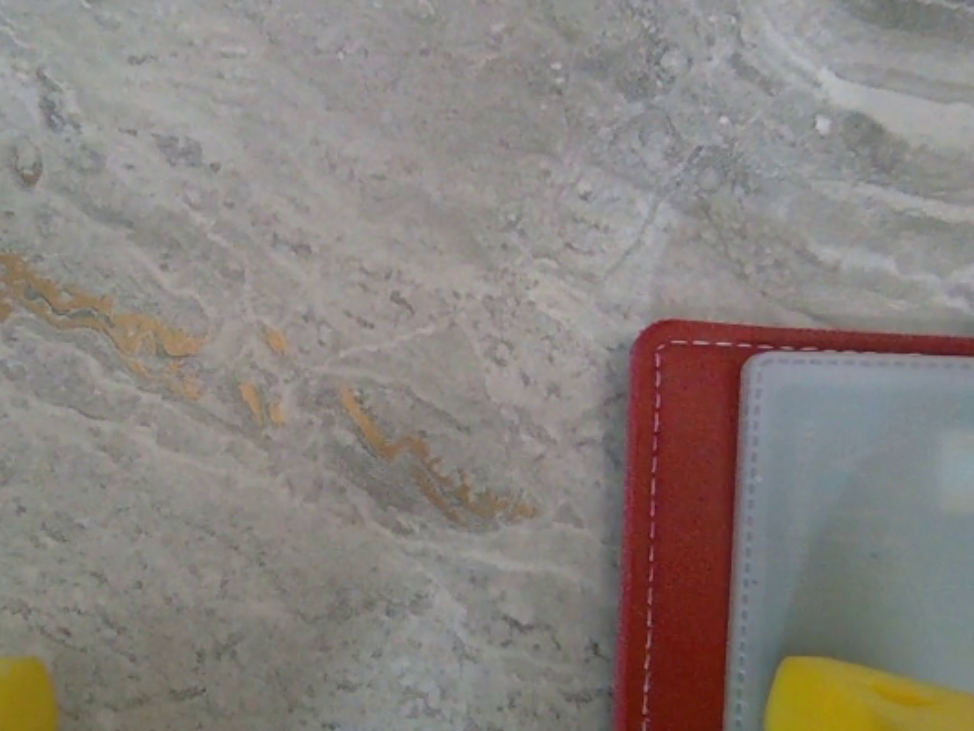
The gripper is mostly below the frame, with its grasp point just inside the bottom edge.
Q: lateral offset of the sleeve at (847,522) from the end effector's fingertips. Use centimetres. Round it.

Right 6 centimetres

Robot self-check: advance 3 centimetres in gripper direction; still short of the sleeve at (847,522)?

No

